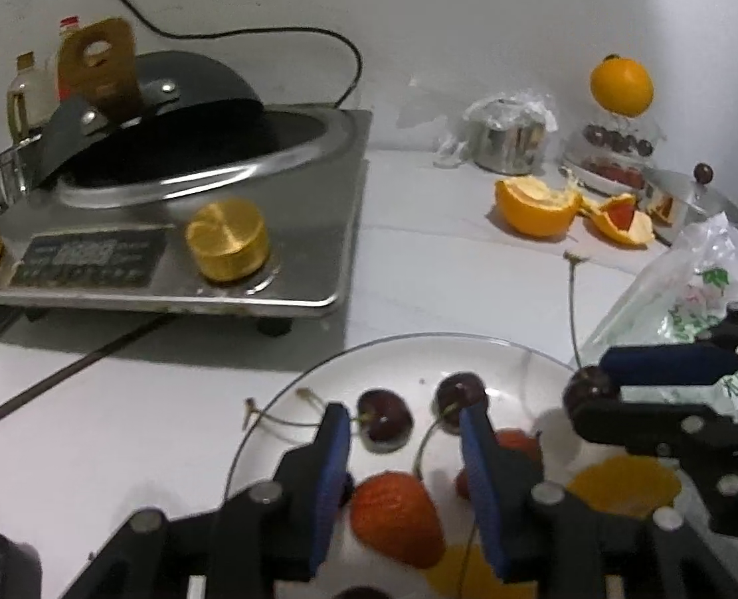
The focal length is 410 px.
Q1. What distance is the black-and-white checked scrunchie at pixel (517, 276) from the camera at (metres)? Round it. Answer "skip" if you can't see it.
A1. skip

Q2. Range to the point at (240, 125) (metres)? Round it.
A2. 0.35 m

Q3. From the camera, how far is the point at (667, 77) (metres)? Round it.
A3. 0.52 m

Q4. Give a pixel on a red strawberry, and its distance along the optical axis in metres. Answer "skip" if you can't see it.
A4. (398, 518), 0.12 m

